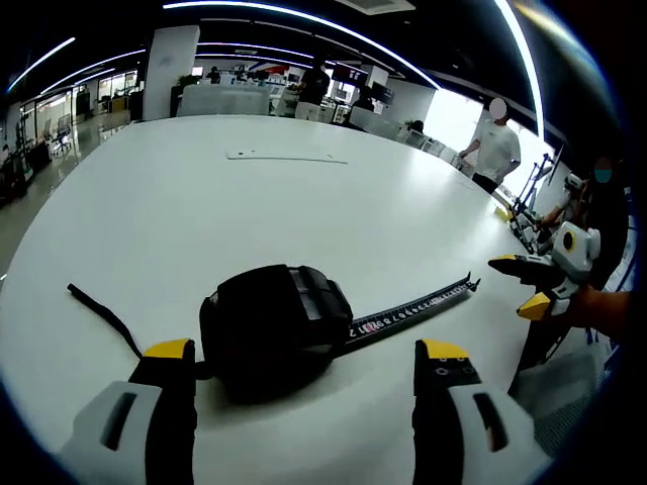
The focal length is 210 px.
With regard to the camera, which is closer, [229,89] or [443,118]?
[229,89]

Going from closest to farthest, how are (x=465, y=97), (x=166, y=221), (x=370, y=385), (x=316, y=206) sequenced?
(x=370, y=385), (x=166, y=221), (x=316, y=206), (x=465, y=97)

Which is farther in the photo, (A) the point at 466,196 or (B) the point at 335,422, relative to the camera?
(A) the point at 466,196

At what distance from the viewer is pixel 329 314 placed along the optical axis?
0.302ft

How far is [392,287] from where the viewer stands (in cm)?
22.5

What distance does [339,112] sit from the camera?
3.35 metres

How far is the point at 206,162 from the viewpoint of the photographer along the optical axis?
1.141 ft

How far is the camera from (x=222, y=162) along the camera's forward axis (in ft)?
1.19

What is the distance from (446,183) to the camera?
766 millimetres

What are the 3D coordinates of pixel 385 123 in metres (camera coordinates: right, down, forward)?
(0.706, -1.247, 1.823)

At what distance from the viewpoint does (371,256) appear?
0.26 meters

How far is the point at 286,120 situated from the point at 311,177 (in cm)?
63.4

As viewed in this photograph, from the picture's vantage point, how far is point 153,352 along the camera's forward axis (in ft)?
0.24

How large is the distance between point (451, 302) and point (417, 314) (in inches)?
3.26

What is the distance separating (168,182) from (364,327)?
342 mm

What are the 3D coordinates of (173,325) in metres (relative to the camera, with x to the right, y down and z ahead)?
(-0.112, 0.062, 0.132)

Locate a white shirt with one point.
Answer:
(498, 141)

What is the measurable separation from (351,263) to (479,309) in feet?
0.69
